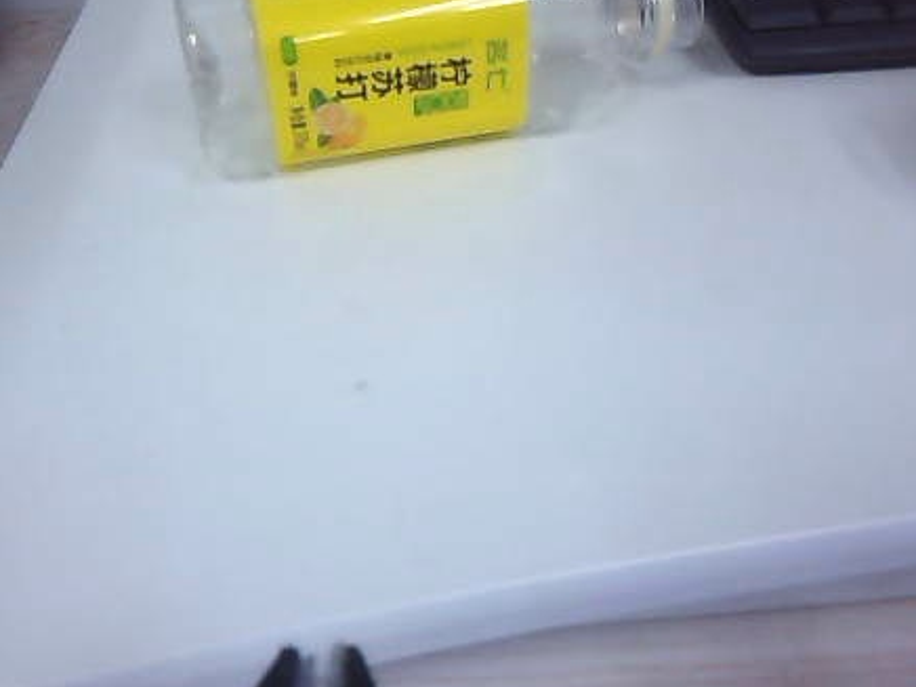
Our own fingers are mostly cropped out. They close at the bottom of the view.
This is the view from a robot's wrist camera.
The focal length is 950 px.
forward reach from the fingertips to the yellow label located at [393, 47] (centimeters):
22.7
